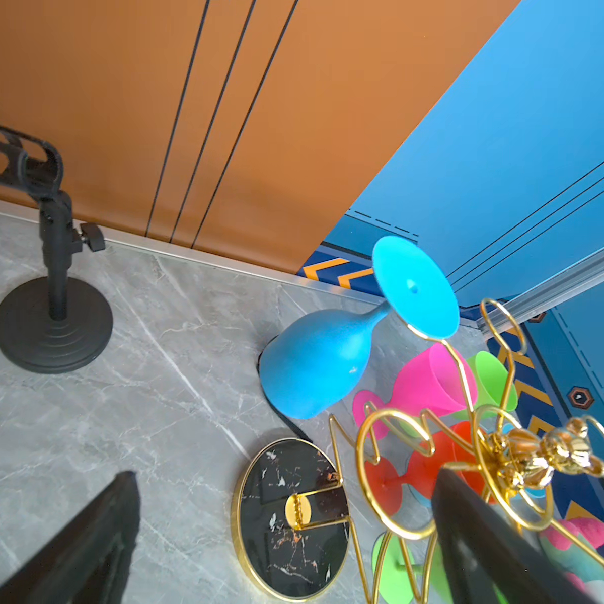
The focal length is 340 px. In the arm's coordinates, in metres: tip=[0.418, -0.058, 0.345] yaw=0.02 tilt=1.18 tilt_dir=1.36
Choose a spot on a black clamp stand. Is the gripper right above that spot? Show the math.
Black clamp stand: at (53, 317)
Where the gripper would land: (120, 549)
Error right in the picture ≈ -0.126 m
Error up in the picture ≈ 0.189 m
Picture right, in the arm's axes = (cos(yaw), sin(yaw)) = (cos(0.02), sin(0.02)) = (1.000, 0.020)
Picture up, in the arm's axes = (-sin(yaw), cos(yaw)) = (-0.020, 1.000)
Move = error right × picture right + error up × picture up = -0.126 × (1.000, 0.020) + 0.189 × (-0.020, 1.000) = (-0.130, 0.186) m
Goal = tip + move = (0.418, -0.058) + (-0.130, 0.186) = (0.288, 0.128) m
Distance to move = √((-0.130)² + 0.186²) = 0.227 m
Lined up (within 0.02 m)? 0.227 ≥ 0.02, so no
